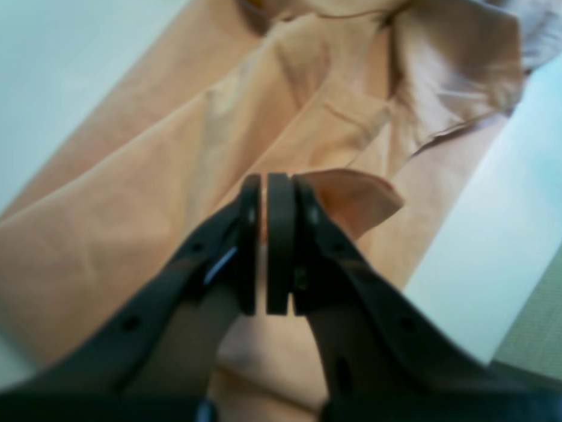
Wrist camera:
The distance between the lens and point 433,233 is 19.3cm.
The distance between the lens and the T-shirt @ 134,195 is 16.0cm.
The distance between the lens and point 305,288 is 9.8cm.
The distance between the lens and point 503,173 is 21.1cm.
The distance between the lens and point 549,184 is 21.8cm.
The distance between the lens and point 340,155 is 17.9cm.
